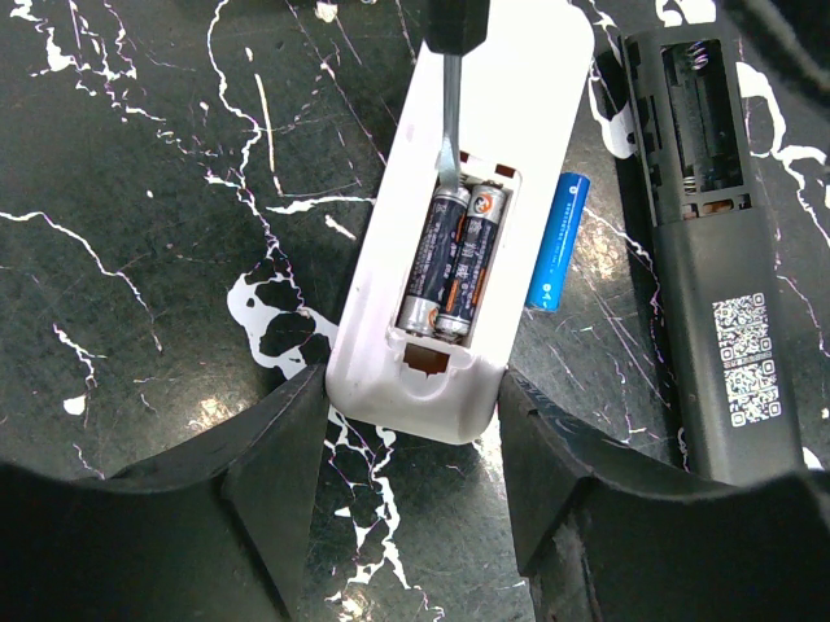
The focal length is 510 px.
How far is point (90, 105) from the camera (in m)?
0.141
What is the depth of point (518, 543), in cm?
11.7
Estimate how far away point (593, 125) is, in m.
0.164
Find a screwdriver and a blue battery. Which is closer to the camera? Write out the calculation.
Screwdriver: pixel (457, 22), depth ≈ 8.6 cm
Blue battery: pixel (572, 191), depth ≈ 15.4 cm
Compare the depths: 8.6 < 15.4
Answer: screwdriver
